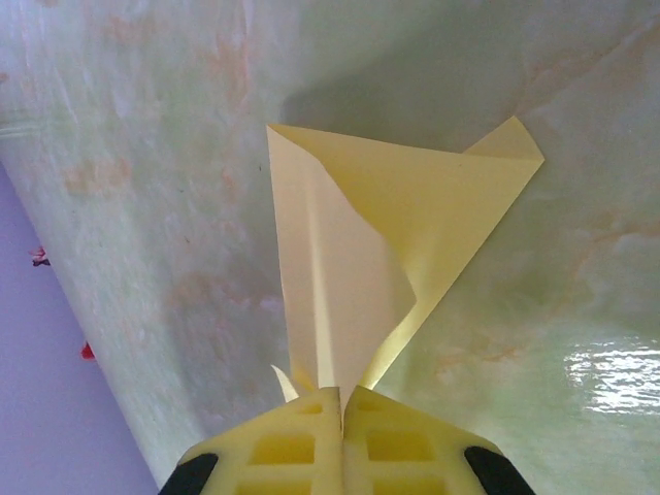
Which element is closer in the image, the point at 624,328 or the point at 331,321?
the point at 624,328

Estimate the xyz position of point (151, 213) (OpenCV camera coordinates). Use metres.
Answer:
(-0.116, -0.022, 0.254)

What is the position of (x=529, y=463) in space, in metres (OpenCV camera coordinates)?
(0.058, 0.063, 0.116)

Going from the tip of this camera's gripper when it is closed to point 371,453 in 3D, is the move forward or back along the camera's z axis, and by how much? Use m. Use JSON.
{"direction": "back", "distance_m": 0.022}

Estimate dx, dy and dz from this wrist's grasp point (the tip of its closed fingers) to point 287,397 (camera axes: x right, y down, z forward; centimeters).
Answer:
(-2.5, 4.0, 11.3)

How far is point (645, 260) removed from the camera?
0.080 metres

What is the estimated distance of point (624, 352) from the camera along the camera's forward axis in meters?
0.089

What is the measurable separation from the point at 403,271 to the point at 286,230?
0.173 ft

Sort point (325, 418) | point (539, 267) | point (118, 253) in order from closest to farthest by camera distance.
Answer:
point (325, 418) → point (539, 267) → point (118, 253)

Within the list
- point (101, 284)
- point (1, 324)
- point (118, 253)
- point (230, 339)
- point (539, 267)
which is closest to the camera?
point (539, 267)

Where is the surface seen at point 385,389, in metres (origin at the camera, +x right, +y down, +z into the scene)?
(0.020, 0.053, 0.151)

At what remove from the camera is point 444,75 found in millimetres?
96

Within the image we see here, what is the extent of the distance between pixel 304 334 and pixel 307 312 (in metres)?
0.014

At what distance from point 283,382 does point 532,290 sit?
0.142 metres

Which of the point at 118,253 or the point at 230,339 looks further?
the point at 118,253

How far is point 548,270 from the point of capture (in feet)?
0.310

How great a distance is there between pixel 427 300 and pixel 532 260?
3.3cm

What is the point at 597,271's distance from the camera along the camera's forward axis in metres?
0.087

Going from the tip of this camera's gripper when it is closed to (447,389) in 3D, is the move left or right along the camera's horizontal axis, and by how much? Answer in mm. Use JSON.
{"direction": "right", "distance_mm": 35}

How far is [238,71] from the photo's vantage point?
0.486 ft

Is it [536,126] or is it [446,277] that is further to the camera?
[446,277]

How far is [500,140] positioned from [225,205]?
0.130 meters

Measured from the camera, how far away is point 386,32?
103 millimetres

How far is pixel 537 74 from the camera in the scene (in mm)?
83

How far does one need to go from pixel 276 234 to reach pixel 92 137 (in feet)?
0.668

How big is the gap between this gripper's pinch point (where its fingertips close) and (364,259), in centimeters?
4.3

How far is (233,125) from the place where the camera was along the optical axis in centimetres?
16.1
